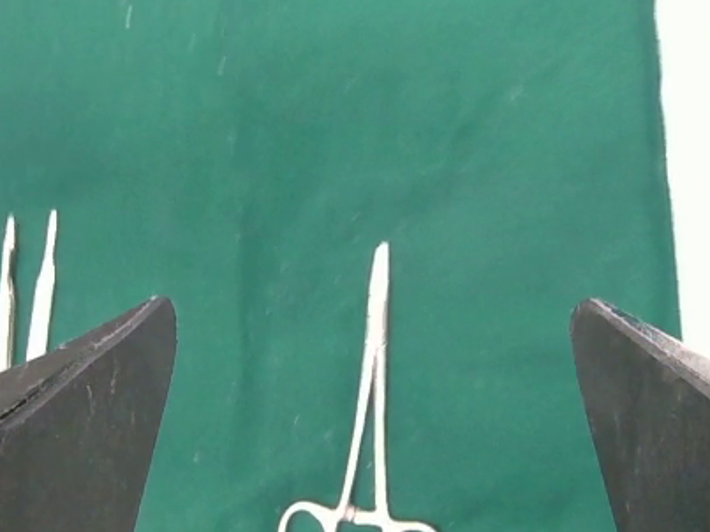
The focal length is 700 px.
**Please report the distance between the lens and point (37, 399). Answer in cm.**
About 9 centimetres from the camera.

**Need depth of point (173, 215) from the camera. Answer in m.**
Looks like 0.32 metres.

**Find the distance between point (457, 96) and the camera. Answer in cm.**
Estimated at 28 centimetres.

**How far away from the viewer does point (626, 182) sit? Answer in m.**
I'd estimate 0.26 metres.

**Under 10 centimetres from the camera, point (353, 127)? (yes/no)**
No

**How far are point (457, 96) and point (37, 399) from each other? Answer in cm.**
Roughly 23 centimetres.

